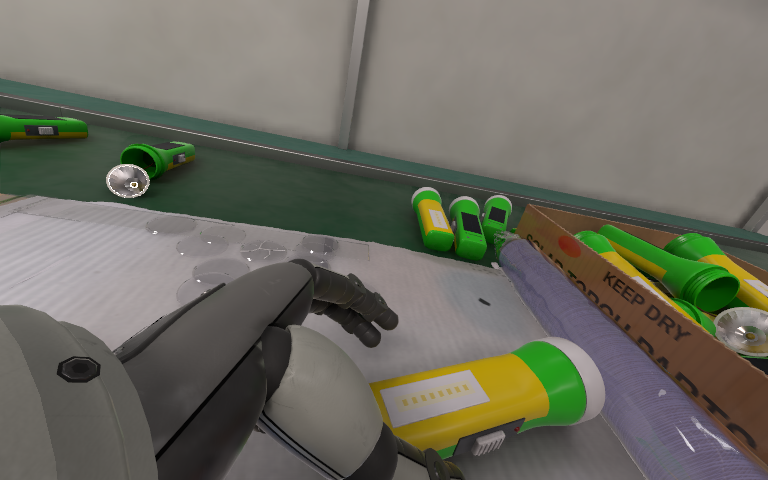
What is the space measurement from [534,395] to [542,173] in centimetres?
105.3

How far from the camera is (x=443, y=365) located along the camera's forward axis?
8.64 inches

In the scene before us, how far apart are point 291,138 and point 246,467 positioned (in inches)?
35.42

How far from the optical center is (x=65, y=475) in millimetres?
30

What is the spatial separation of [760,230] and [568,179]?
2.997 ft

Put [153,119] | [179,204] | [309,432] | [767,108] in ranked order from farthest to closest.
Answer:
[767,108]
[153,119]
[179,204]
[309,432]

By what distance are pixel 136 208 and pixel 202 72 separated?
0.724 metres

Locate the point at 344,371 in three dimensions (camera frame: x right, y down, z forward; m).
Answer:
(-0.010, 0.033, 0.075)

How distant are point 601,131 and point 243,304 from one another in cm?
125.6

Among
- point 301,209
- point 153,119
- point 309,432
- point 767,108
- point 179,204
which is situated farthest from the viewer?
point 767,108

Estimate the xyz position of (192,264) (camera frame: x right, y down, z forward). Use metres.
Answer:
(-0.170, 0.022, 0.263)

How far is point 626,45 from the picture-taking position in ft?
2.908

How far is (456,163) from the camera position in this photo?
3.322ft

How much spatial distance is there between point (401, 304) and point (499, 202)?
36.6cm

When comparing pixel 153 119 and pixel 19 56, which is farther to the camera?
pixel 19 56

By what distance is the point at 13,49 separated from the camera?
0.797 m

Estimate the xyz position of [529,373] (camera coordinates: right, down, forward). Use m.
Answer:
(0.086, 0.079, 0.175)

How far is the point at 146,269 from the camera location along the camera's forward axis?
0.245 meters

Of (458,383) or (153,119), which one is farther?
(153,119)

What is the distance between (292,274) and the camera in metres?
0.099

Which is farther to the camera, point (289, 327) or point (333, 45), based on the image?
point (333, 45)

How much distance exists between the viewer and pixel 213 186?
1.480 ft

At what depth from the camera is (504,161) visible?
102.0cm
